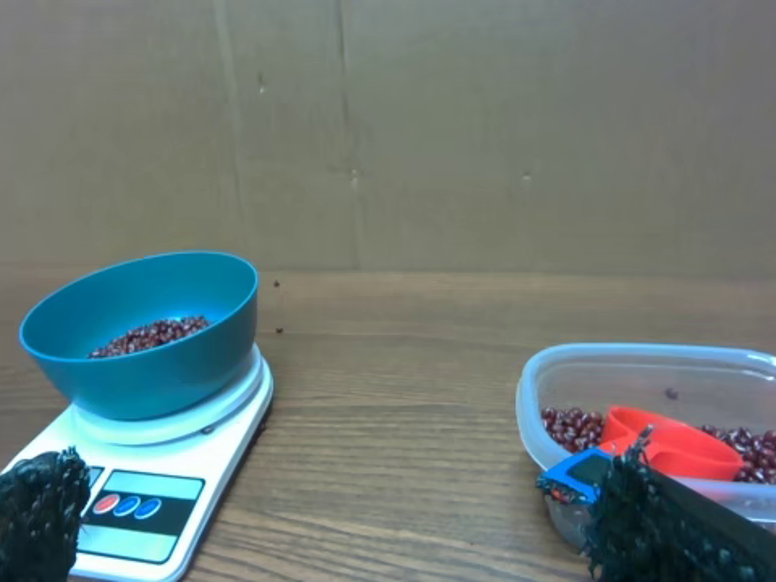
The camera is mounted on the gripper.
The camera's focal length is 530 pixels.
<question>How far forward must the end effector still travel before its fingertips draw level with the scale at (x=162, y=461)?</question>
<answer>19 cm forward.</answer>
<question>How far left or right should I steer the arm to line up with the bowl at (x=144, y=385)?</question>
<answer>13 cm to the left or so.</answer>
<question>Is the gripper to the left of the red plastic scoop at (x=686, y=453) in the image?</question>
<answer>yes</answer>
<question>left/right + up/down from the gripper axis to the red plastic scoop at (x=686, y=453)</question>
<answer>It's 18 cm to the right and 13 cm down.</answer>
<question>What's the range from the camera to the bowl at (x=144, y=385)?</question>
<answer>I'd say 32 cm.</answer>
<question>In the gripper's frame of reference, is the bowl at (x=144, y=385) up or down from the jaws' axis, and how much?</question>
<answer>The gripper's vertical error to the bowl at (x=144, y=385), expressed in its own frame, is 12 cm down.</answer>
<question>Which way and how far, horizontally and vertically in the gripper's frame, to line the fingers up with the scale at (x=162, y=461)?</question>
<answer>Aligning the claw with the scale at (x=162, y=461) in the gripper's frame takes 12 cm to the left and 17 cm down.</answer>
